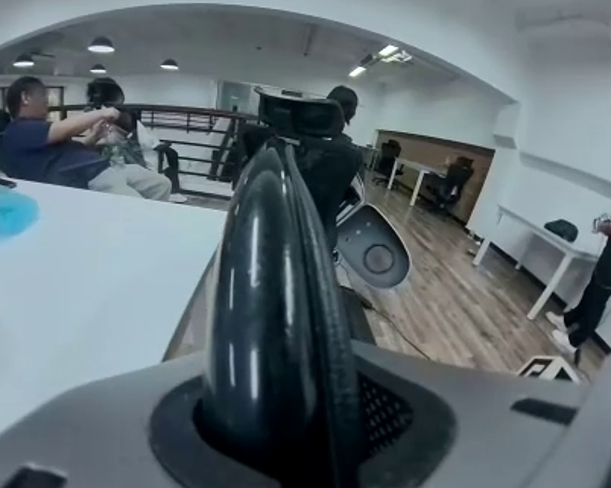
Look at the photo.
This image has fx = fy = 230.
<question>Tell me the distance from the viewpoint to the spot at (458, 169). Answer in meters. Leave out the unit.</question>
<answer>3.41</answer>
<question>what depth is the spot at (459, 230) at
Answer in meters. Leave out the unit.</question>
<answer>3.57</answer>
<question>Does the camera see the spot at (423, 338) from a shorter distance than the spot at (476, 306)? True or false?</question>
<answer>True.</answer>
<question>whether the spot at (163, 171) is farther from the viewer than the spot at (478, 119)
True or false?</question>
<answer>False.</answer>
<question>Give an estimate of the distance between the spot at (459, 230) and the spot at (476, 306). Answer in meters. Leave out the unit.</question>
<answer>2.29</answer>
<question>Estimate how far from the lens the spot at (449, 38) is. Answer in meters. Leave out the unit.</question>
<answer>1.94</answer>
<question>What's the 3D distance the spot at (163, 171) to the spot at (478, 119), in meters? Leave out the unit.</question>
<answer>4.84</answer>
